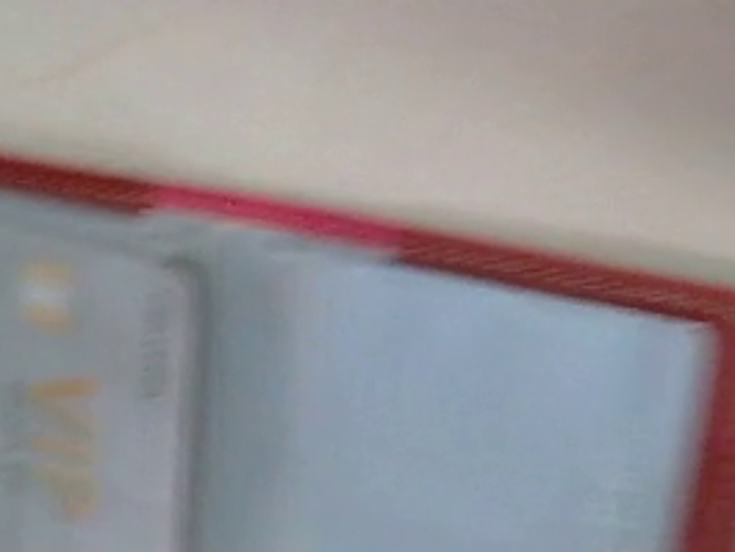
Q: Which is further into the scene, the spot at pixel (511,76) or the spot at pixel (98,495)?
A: spot at pixel (98,495)
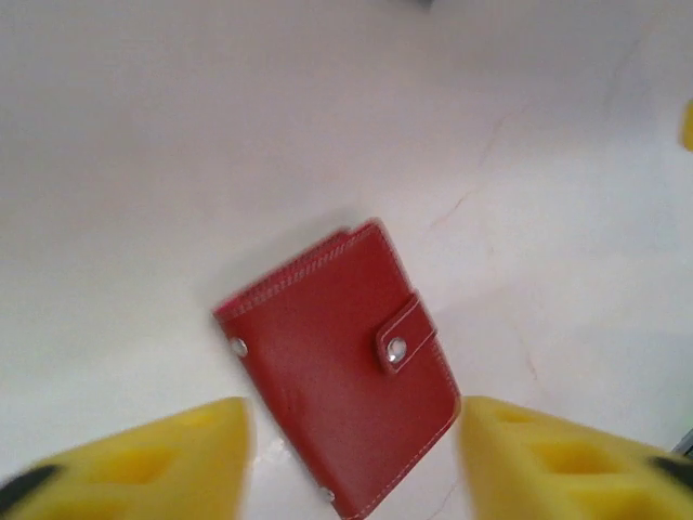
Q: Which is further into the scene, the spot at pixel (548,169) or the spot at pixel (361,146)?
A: spot at pixel (548,169)
